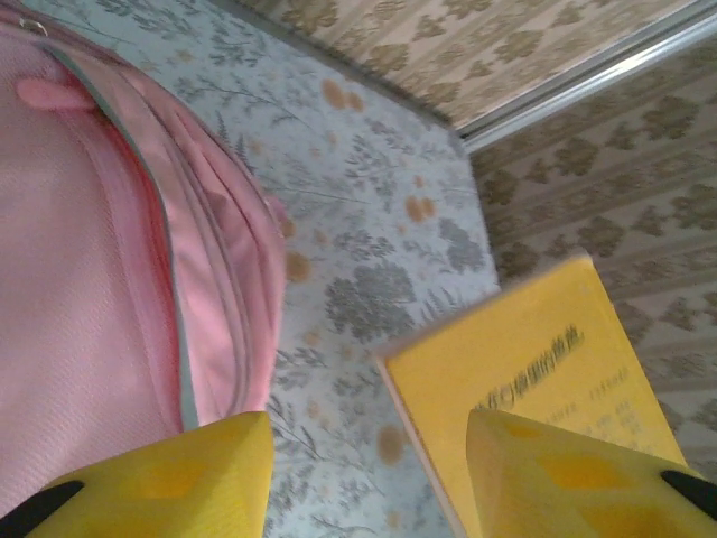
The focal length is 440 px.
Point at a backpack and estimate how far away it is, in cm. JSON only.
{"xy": [142, 279], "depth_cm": 20.5}
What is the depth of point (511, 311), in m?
0.240
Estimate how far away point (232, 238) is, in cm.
28.8
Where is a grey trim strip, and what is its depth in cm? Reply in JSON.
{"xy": [690, 25], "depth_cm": 60.5}
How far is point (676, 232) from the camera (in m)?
0.623
